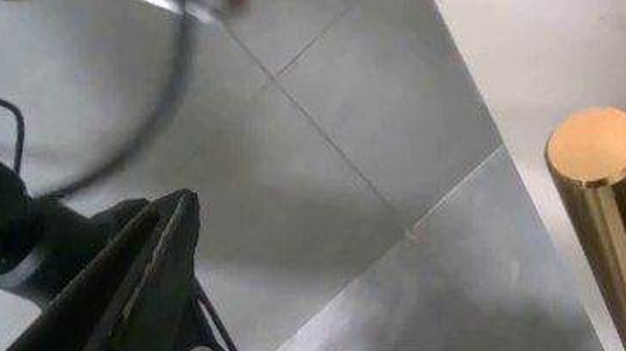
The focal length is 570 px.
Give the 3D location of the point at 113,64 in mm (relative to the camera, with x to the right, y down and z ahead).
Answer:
(-221, -123, 679)

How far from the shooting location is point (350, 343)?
100.1 centimetres

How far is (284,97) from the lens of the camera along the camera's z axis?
30.65 inches

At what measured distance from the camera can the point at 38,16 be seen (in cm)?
62.1

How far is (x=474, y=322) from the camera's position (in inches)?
33.26

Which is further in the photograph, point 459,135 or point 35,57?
point 459,135

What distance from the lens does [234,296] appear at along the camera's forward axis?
0.963 meters

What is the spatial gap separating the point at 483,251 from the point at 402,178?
0.580 feet

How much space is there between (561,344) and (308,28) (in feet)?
1.766

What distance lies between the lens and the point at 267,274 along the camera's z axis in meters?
0.960

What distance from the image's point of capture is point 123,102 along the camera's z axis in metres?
0.711

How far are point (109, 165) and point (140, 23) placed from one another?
0.192 metres

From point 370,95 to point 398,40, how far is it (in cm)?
8.7

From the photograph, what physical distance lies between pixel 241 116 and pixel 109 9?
206 millimetres

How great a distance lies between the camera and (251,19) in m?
0.696

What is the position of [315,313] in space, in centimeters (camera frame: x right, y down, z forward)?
(0.7, 26.3, 106.6)

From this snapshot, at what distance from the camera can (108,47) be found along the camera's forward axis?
66.4cm

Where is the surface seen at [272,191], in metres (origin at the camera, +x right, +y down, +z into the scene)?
(-0.058, 0.025, 0.867)

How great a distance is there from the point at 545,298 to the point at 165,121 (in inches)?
22.54

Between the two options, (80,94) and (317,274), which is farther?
(317,274)

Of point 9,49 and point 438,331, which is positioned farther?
point 438,331
